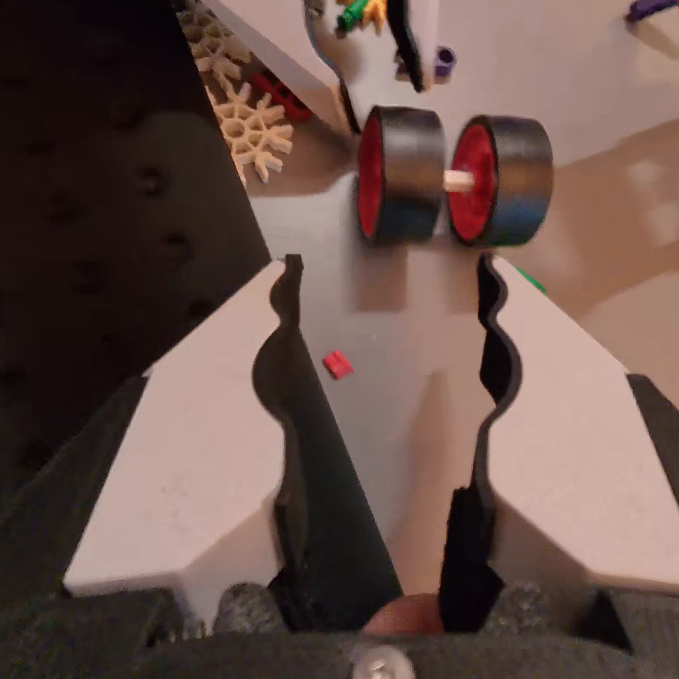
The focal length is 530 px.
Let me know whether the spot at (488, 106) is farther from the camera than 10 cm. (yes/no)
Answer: Yes
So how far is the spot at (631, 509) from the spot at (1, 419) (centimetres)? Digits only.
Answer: 14.3
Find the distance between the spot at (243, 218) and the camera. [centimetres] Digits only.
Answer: 16.5
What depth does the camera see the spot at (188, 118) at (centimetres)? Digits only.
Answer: 16.4
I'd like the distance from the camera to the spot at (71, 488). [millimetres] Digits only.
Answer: 76
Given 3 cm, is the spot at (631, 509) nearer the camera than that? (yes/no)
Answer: No
